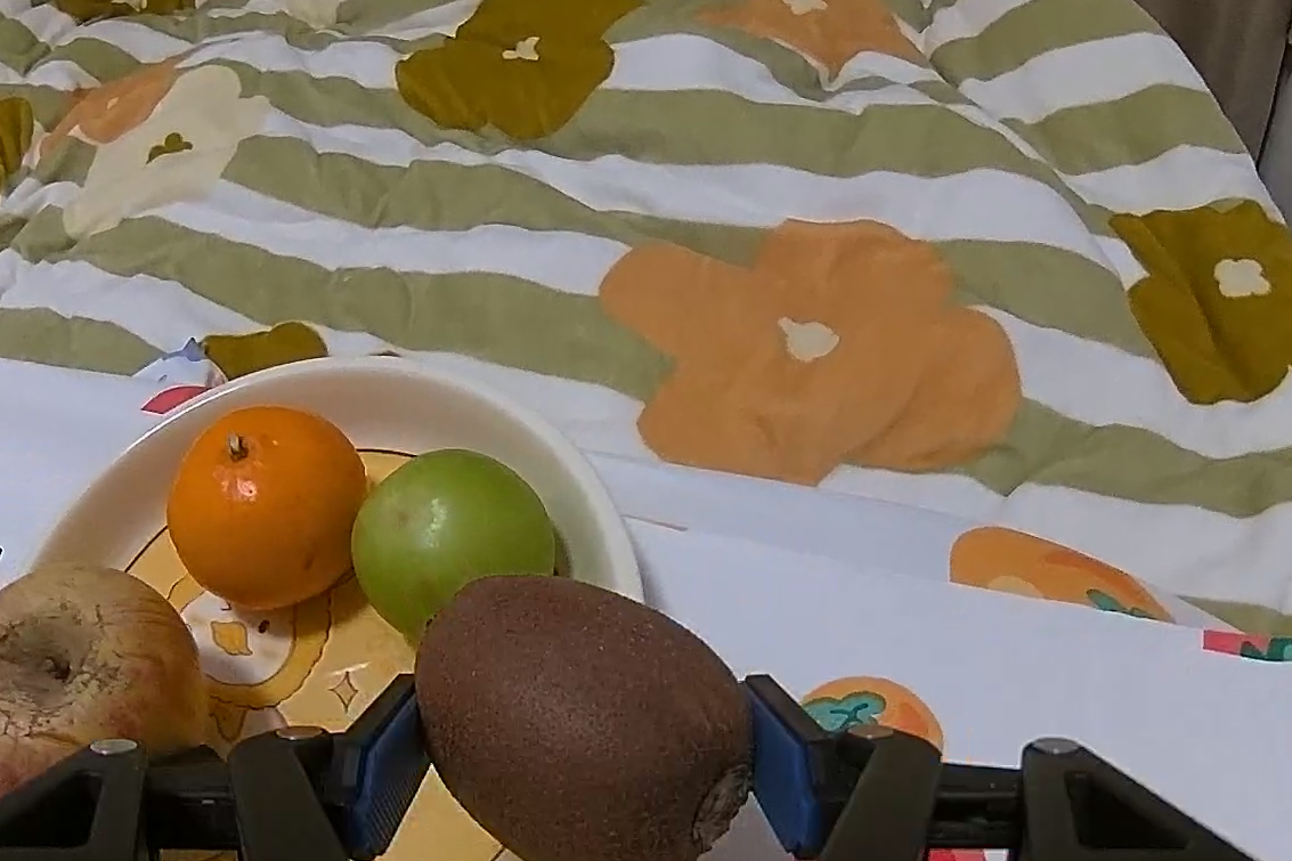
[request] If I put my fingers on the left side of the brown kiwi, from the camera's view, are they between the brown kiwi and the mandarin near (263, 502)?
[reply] Yes.
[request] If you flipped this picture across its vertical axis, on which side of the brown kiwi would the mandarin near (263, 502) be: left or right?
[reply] Right.
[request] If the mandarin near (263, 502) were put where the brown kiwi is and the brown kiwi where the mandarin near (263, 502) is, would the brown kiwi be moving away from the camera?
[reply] Yes.
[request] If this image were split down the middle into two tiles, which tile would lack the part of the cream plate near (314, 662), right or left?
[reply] Right.
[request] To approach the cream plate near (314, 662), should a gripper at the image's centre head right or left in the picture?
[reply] Left.
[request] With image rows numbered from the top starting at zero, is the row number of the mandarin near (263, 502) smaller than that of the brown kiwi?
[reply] Yes.
